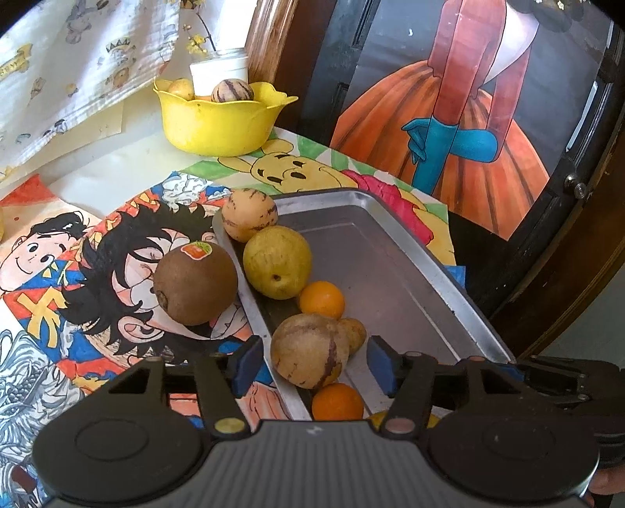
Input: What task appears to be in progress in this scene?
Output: The gripper appears to be picking up or arranging fruit on a metal tray.
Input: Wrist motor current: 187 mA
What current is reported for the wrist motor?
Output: 187 mA
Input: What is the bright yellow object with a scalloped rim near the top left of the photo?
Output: It is a yellow bowl holding a few round items.
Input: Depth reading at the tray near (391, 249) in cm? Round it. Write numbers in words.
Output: Thirty-one centimetres.
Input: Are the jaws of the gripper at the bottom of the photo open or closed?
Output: Open, with the jaws apart.
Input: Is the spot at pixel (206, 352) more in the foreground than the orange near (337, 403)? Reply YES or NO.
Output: NO.
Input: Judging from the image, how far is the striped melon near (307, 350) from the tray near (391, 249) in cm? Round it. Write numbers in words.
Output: Nineteen centimetres.
